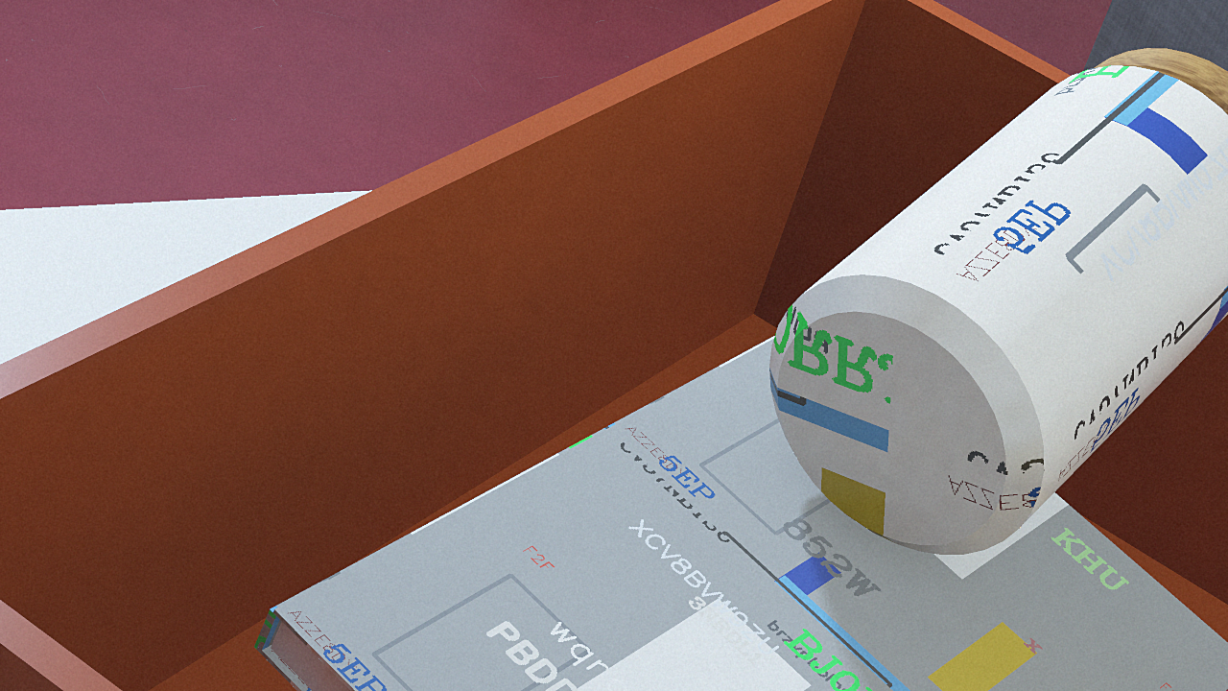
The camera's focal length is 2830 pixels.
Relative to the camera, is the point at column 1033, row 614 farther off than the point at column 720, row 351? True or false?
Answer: False
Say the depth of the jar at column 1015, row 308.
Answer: Roughly 613 mm
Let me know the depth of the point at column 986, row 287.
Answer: Roughly 614 mm
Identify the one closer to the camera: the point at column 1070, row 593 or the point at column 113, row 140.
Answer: The point at column 1070, row 593
